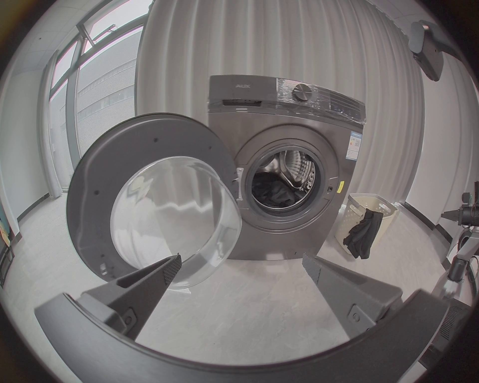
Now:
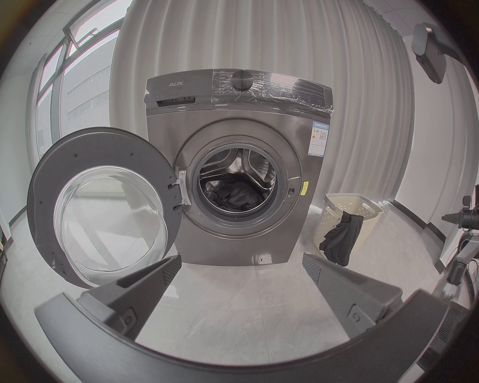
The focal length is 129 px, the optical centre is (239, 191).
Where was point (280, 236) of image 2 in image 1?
[315, 230]
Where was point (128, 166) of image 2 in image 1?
[203, 159]
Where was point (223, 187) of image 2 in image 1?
[259, 186]
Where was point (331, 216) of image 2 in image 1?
[354, 213]
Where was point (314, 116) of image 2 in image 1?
[352, 127]
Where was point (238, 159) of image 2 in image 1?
[275, 160]
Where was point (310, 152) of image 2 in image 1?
[347, 157]
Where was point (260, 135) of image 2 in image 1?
[311, 140]
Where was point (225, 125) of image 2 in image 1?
[284, 129]
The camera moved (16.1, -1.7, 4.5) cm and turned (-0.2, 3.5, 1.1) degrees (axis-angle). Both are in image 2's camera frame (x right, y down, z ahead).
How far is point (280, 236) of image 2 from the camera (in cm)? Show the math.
Same point in image 1: (315, 230)
Lens distortion: too large to triangulate
Depth by eye ≈ 54.0 cm
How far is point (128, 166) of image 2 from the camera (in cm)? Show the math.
Same point in image 1: (203, 159)
Lens distortion: too large to triangulate
Depth by eye ≈ 24.2 cm
